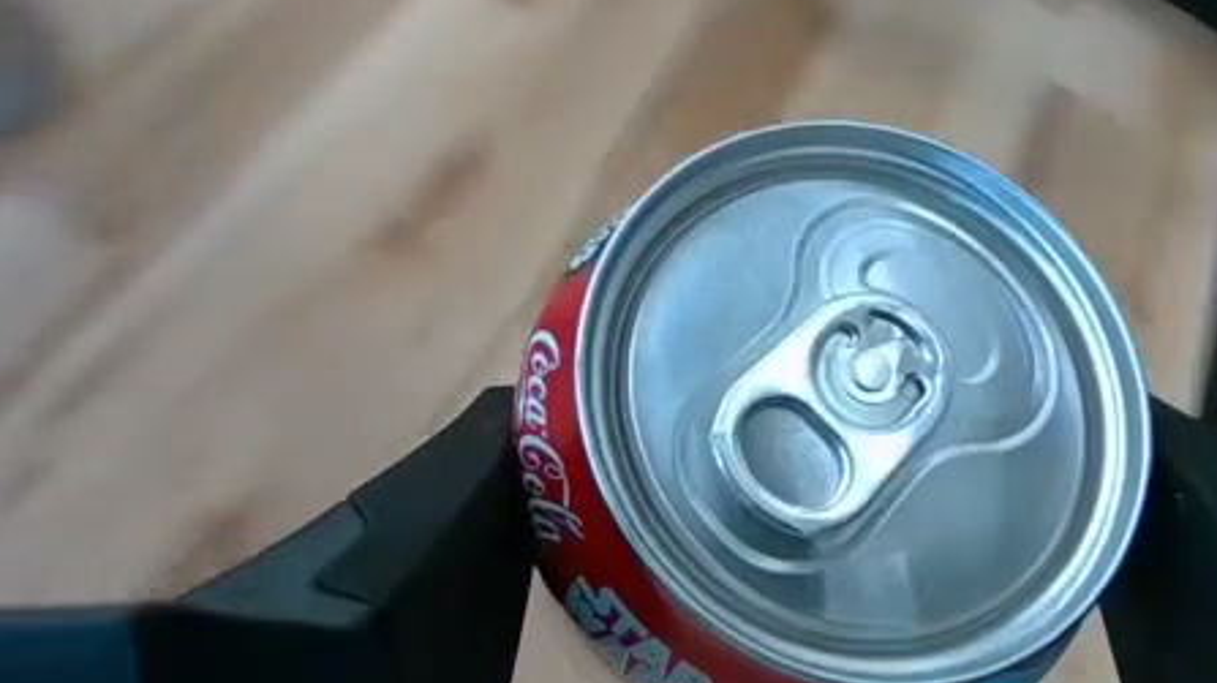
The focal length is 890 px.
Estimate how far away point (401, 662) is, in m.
0.063
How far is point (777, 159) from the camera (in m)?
0.095
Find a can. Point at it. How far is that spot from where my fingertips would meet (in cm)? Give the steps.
Where the fingertips would meet: pixel (782, 433), depth: about 11.0 cm
Can: pixel (831, 412), depth: about 8.3 cm
Forward = object depth - fingertip depth = 8.3 - 11.0 = -2.7 cm
Right of the fingertips: about 0.2 cm
Down from the fingertips: about -0.7 cm
Straight-line distance = sqrt(forward^2 + right^2 + down^2) = sqrt((-2.7)^2 + 0.2^2 + (-0.7)^2) = 2.8 cm
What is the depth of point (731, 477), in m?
0.080
